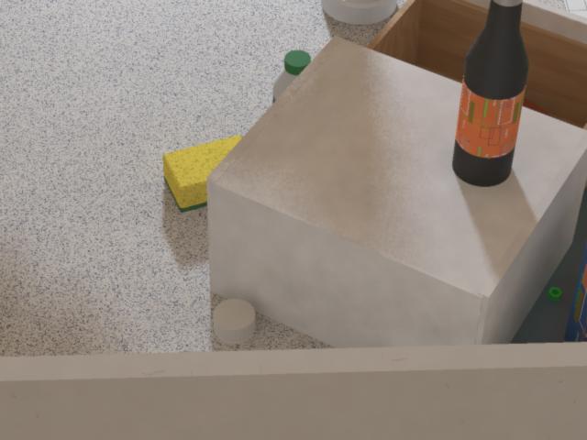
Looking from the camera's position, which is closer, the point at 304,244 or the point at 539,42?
the point at 304,244

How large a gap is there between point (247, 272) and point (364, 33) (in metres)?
0.494

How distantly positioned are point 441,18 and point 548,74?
14.4 centimetres

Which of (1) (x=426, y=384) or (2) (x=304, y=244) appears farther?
(2) (x=304, y=244)

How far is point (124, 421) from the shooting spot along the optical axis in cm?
99.7

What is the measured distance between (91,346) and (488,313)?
1.379ft

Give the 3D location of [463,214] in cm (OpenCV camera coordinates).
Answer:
(16.7, -0.6, 148.0)

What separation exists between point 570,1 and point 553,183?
194.9 cm

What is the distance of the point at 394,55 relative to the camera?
1794 millimetres

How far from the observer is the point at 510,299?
1496mm

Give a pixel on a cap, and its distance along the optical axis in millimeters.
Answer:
[234, 321], 1566 millimeters

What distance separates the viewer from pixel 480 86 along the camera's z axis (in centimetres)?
142.0

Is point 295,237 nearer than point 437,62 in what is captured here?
Yes

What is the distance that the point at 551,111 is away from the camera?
1812mm

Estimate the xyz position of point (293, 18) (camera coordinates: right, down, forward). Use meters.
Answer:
(0.001, -0.261, 1.958)

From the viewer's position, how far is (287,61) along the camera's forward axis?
169.8 cm

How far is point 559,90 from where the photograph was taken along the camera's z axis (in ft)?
5.857

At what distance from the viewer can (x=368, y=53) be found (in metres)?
1.650
